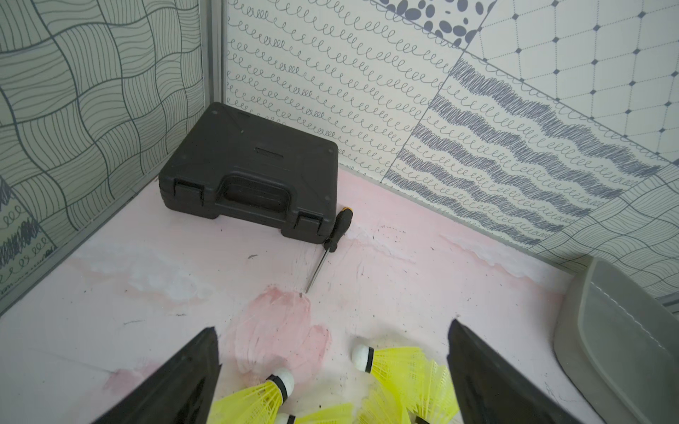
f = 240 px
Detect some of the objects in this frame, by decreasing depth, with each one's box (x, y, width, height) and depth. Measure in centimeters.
black screwdriver: [305, 207, 48, 86], 39.7 cm
black plastic tool case: [159, 102, 179, 141], 33.4 cm
yellow badminton shuttlecock: [352, 344, 75, 66], 26.7 cm
yellow badminton shuttlecock: [412, 360, 47, 64], 26.2 cm
yellow badminton shuttlecock: [208, 368, 86, 56], 21.3 cm

